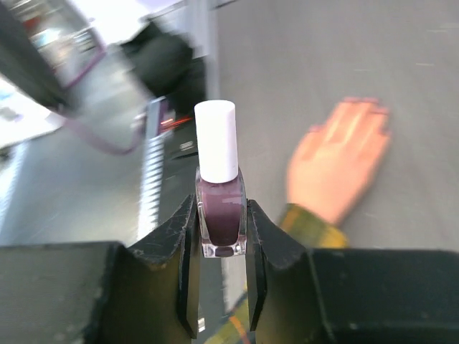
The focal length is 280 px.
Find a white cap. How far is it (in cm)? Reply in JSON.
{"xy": [214, 115], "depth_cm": 10.1}
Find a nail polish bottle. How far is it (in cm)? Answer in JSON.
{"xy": [220, 190], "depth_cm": 11.2}
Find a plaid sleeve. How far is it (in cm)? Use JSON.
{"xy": [305, 227], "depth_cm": 27.8}
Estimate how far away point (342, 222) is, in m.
0.308
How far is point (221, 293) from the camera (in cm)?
32.6
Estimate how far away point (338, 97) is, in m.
0.376
